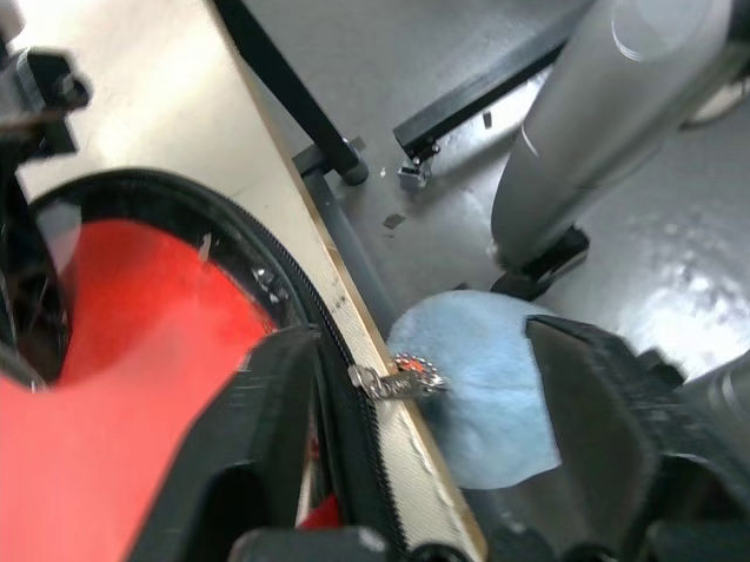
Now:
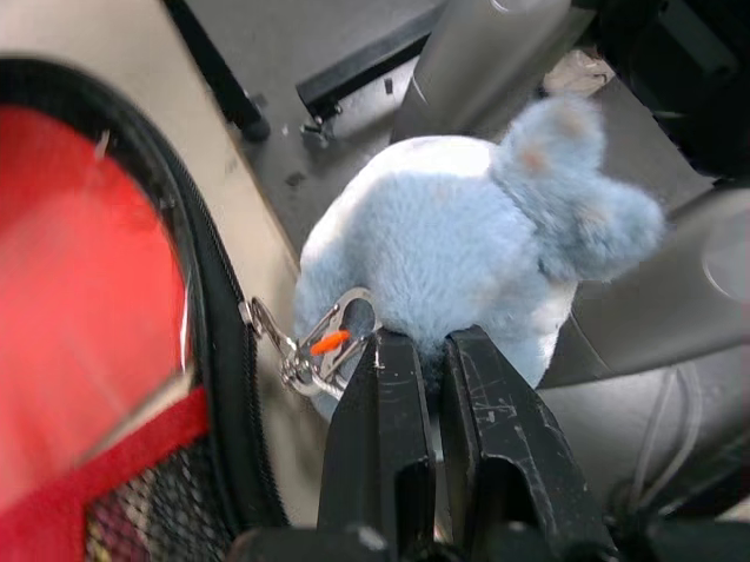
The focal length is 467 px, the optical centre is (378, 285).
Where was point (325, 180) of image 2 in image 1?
[423, 220]
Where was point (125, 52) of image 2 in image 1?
[208, 155]
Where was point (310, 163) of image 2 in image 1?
[408, 204]
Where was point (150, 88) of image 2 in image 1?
[230, 194]
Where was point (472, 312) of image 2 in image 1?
out of view
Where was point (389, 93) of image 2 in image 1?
[488, 127]
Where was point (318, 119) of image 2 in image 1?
[416, 160]
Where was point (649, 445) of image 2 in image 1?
out of view
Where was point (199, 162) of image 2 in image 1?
hidden
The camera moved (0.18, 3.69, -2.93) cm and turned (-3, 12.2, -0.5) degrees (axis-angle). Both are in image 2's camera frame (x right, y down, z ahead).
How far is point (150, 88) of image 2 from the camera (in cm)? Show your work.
Same point in image 1: (230, 194)
Lens distortion: small
With the camera's turn undone = (230, 194) rotated by (3, -12.2, 0.5) degrees = (109, 156)
Disparity in y = 156 - 88 = 68 px
Pixels from centre = 156 - 285 = -129 px
Depth = (focal length × move down - pixels from centre × move ahead) / disparity = (467 × 3.69 - (-129) × (-2.93)) / 68 = (1723.23 - 377.97) / 68 = 1345.26 / 68 = 19.8 cm
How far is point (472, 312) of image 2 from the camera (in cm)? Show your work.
Same point in image 1: out of view, so can't triangulate
Estimated depth ≈ 9.1 cm
